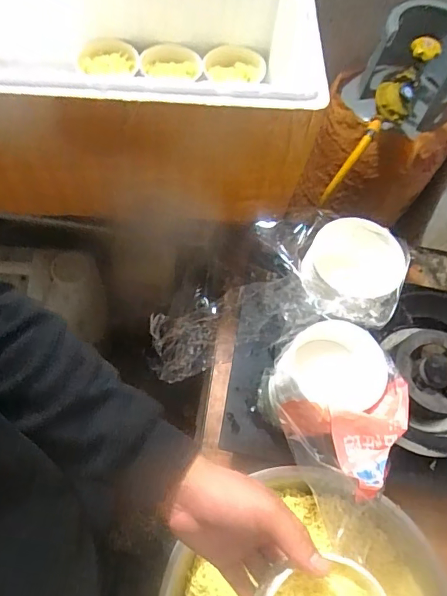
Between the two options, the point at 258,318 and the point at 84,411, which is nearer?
the point at 84,411

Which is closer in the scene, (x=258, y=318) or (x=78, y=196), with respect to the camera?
(x=258, y=318)

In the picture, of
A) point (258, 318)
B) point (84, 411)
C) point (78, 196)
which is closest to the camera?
point (84, 411)

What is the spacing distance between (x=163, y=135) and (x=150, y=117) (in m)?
0.033

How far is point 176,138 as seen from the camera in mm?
611

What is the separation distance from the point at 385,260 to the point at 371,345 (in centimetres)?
11.1

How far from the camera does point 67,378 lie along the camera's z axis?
35.0cm

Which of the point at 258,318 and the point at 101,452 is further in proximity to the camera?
the point at 258,318

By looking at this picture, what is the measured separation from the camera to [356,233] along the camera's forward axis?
0.587 meters

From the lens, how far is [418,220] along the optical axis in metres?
1.251

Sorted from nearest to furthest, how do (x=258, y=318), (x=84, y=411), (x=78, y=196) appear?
(x=84, y=411)
(x=258, y=318)
(x=78, y=196)

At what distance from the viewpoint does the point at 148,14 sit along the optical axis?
837 millimetres

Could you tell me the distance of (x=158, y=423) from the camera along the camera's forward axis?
1.185ft

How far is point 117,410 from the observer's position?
0.354 meters

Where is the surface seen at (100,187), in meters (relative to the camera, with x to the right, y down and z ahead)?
(-0.186, -0.158, 0.684)

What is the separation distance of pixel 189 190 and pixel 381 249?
0.284m

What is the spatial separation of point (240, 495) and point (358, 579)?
0.389 ft

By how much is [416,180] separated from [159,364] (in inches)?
32.95

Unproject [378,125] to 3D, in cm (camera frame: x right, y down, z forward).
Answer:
(30.5, -33.8, 98.7)

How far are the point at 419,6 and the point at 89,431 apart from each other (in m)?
1.076

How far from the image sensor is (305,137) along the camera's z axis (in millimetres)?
629

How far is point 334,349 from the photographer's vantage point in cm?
55.9

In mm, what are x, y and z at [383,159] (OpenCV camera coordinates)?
(349, -298, 1079)
